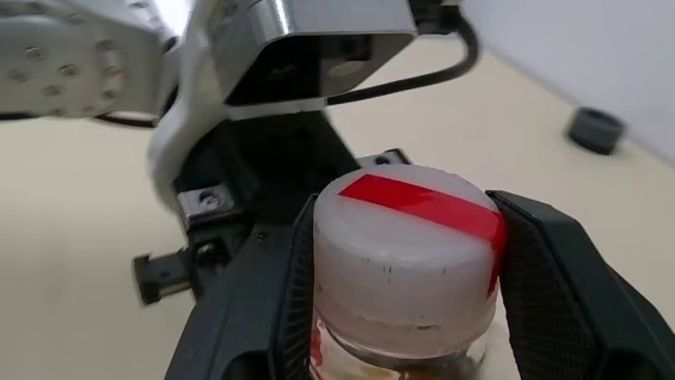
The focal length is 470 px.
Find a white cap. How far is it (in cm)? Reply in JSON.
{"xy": [406, 236], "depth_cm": 8.5}
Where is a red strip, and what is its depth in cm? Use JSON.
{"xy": [434, 206], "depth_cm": 9.3}
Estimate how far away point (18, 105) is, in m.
0.19
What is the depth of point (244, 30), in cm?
10.6
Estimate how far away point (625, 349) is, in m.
0.06
